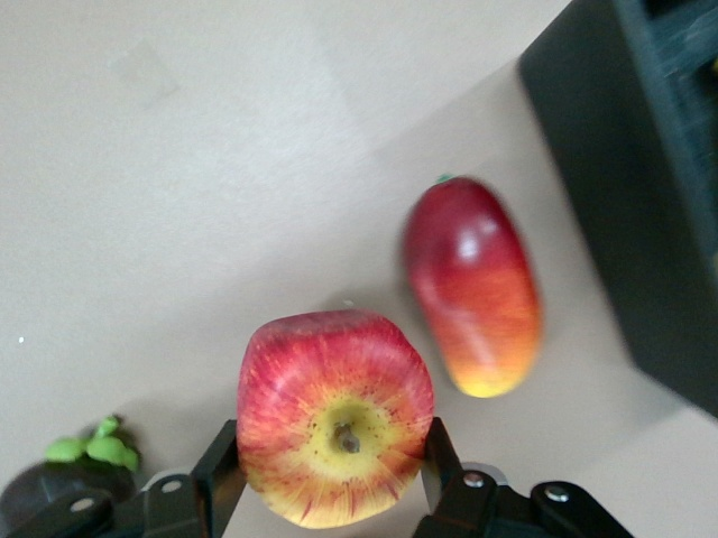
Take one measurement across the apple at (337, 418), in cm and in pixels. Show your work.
Real size ~ 6.2 cm
Edge pixels: (238, 418), (431, 418)
Size in pixels = 431 - 238 = 193 px
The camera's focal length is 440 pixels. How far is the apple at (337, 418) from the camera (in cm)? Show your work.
Distance from the camera = focal length * real size / size in pixels = 440 * 6.2 / 193 = 14.1 cm
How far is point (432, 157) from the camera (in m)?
0.253
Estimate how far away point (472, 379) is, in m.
0.234
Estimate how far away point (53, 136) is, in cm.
22.9
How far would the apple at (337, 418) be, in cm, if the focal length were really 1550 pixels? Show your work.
Distance from the camera = focal length * real size / size in pixels = 1550 * 6.2 / 193 = 49.8 cm
